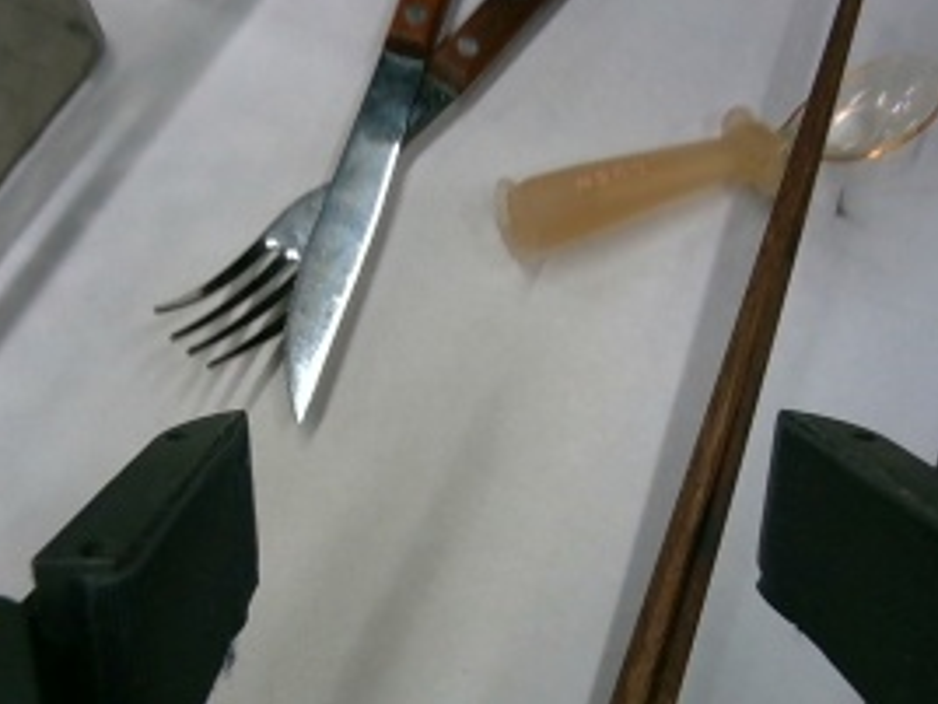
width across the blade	1.4 cm
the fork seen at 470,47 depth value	20.7 cm
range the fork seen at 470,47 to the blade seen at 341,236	6.7 cm
